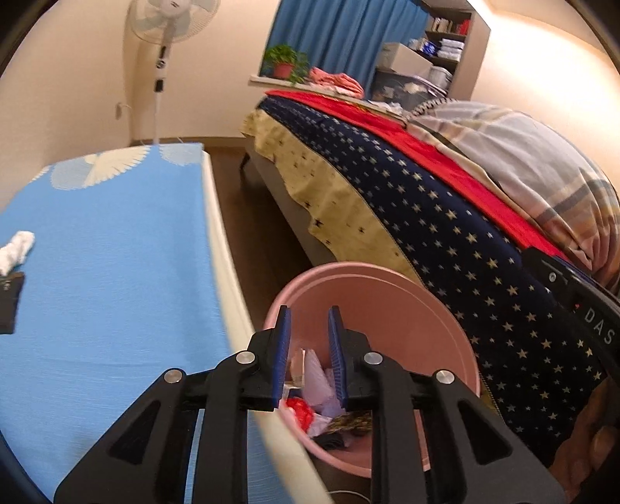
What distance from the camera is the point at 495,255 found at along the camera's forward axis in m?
0.211

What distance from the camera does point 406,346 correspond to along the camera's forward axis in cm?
31.4

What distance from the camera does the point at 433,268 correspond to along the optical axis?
28.8cm

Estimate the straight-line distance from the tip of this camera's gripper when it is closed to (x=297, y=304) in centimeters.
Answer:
12.3

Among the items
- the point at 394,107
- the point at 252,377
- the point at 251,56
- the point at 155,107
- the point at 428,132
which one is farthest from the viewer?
the point at 394,107

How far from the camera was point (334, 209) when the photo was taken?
44.3cm

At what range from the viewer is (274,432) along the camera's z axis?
129 millimetres

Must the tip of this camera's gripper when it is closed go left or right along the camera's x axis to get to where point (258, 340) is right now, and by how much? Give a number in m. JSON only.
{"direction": "left", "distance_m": 0.021}

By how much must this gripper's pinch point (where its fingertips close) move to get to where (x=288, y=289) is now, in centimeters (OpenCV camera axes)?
(-2.2, 0.1, 10.3)

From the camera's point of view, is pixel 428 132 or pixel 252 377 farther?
pixel 428 132

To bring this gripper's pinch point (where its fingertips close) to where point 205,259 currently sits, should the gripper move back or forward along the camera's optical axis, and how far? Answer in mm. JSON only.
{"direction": "forward", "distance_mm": 85}

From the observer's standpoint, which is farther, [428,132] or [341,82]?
[341,82]

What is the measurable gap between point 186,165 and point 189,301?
29.4 cm

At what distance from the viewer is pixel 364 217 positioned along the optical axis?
0.388 meters

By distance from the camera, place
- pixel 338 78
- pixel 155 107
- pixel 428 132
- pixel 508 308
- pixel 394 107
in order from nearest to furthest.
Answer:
pixel 508 308 < pixel 428 132 < pixel 155 107 < pixel 338 78 < pixel 394 107

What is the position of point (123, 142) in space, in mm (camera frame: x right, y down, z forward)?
(-1038, -616, 907)

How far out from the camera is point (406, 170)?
1.046 feet

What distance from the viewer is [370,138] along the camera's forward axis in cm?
39.2

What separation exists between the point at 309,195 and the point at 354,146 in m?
0.171

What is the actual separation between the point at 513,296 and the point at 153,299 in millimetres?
364

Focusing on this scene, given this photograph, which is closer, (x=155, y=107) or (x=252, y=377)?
(x=252, y=377)

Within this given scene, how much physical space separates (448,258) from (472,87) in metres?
2.802

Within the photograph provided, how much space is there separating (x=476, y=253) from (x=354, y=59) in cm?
243.0

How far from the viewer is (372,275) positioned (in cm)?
30.4

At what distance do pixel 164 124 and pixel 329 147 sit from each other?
48.71 inches

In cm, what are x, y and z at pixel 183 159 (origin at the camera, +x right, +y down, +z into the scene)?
(-24.4, -17.9, 38.4)

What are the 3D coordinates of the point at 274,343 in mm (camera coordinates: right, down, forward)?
(-14, 35, 88)
